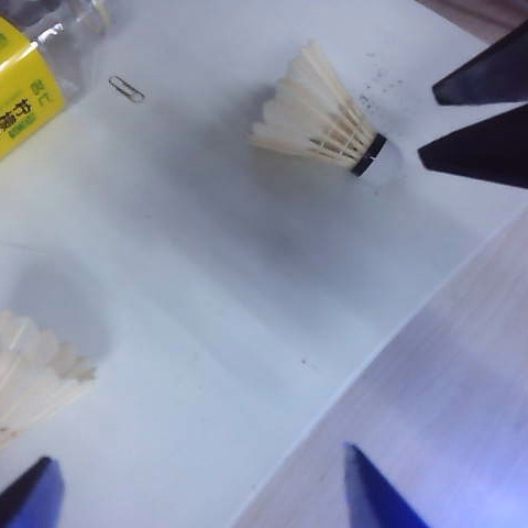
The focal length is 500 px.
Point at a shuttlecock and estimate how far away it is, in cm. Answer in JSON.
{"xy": [314, 120], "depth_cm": 27.1}
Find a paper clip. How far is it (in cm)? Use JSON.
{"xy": [119, 83], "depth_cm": 32.5}
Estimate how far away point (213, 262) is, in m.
0.278
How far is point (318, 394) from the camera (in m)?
0.253
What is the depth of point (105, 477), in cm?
23.4
